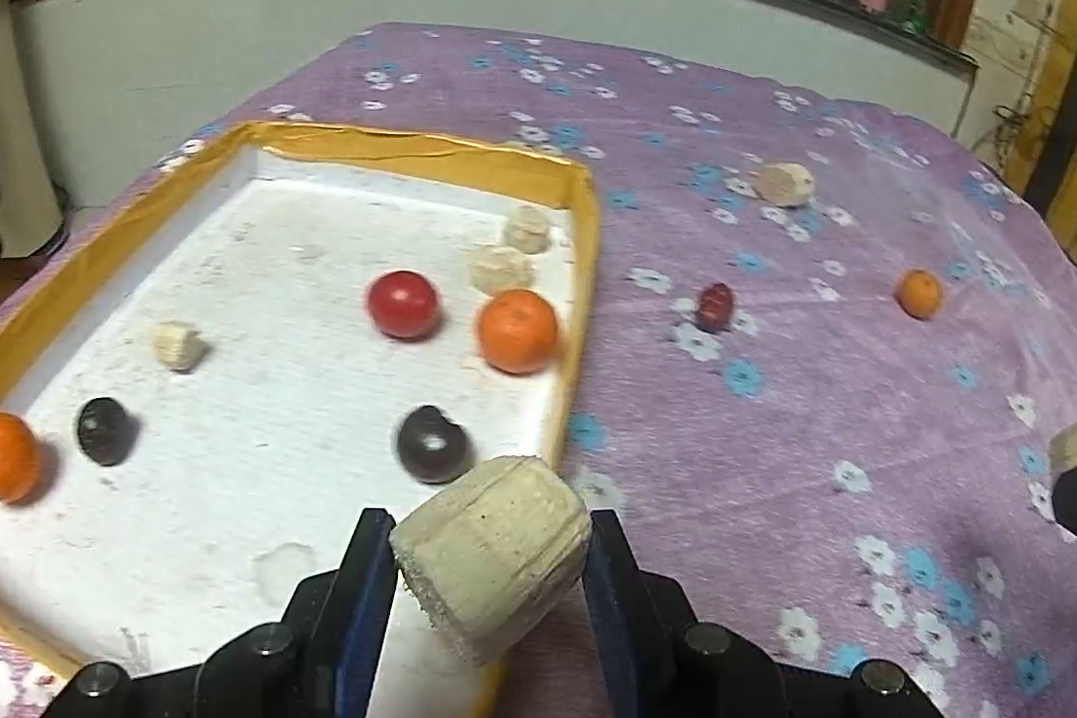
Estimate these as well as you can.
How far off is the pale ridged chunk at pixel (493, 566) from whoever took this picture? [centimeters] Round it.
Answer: About 10 cm from the camera.
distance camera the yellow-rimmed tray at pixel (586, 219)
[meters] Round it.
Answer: Estimated at 0.28 m.
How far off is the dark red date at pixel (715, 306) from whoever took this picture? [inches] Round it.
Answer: 11 in or so.
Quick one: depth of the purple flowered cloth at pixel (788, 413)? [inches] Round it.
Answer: Around 10 in.
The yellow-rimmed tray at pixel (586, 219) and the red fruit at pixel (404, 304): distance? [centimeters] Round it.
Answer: 10 cm
